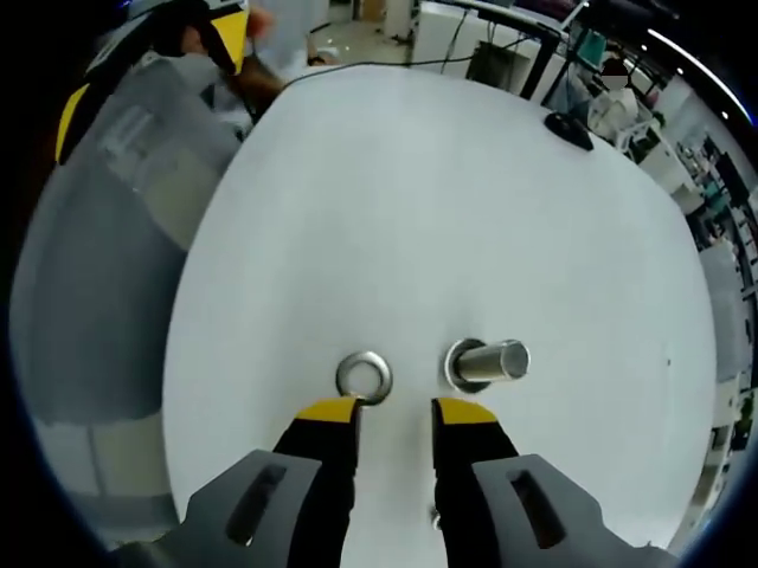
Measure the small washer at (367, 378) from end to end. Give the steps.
Physical size ≈ 3.5 cm
Endpoints: (336, 378), (392, 378)
Size in pixels = 392 - 336 = 56 px
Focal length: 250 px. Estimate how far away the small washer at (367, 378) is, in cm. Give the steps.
Depth = focal length × physical size / size in pixels = 250 × 3.5 / 56 = 15.6 cm
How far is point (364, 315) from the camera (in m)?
0.16
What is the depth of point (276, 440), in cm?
13.1
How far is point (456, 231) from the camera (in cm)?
19.2
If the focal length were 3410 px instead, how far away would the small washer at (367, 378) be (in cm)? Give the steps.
Depth = focal length × physical size / size in pixels = 3410 × 3.5 / 56 = 213.1 cm
